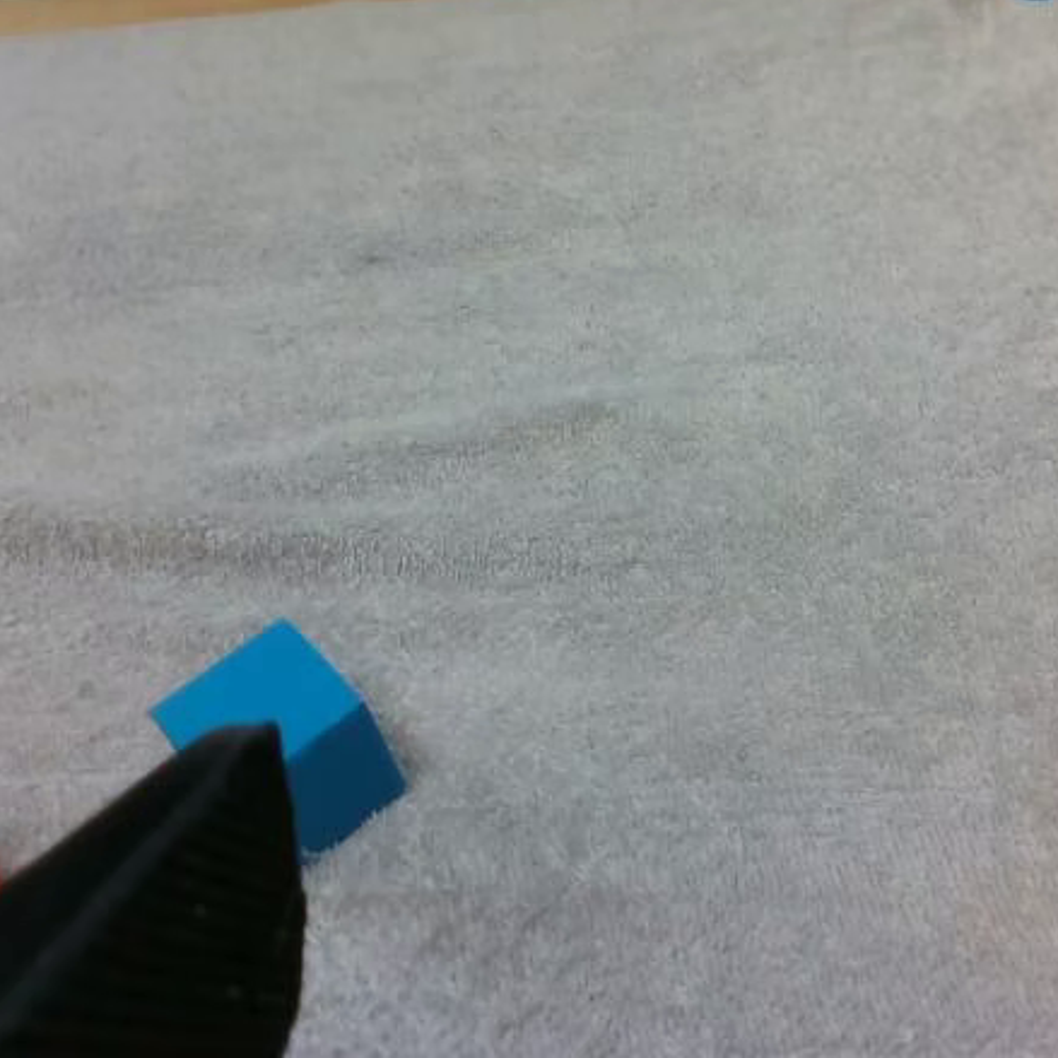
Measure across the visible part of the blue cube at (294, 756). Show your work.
Physical span ≈ 5.2 cm
Edge pixels: (221, 661), (352, 831)
Span in the image = √((352 − 221)² + (831 − 661)²) = 215 px
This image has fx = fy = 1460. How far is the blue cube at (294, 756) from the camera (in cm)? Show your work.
Distance from the camera = focal length × physical span ÷ span in the image = 1460 × 5.2 ÷ 215 = 35.3 cm
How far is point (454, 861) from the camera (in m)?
0.355
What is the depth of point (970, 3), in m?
0.597
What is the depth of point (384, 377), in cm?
47.9
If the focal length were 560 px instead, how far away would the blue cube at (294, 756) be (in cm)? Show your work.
Distance from the camera = focal length × physical span ÷ span in the image = 560 × 5.2 ÷ 215 = 13.5 cm
